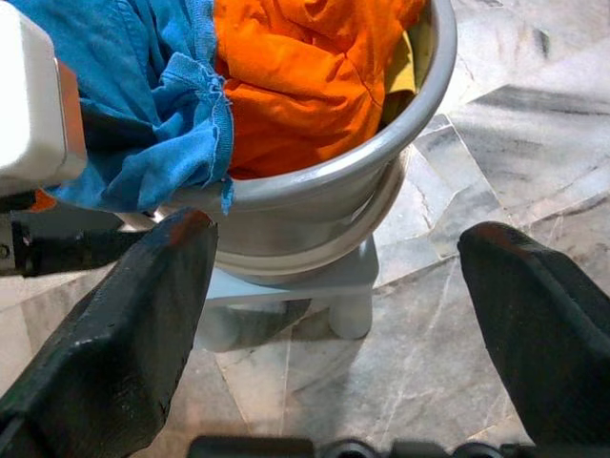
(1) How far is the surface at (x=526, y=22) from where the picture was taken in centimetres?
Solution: Around 110.0 centimeters.
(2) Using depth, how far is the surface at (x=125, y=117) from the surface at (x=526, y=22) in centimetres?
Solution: About 127.4 centimeters apart.
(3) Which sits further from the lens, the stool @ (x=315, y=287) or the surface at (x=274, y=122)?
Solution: The stool @ (x=315, y=287) is the more distant one.
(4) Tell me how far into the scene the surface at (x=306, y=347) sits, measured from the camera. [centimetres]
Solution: About 73.9 centimeters.
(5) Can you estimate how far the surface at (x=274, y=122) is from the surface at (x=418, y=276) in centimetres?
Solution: About 61.8 centimeters, straight-line.
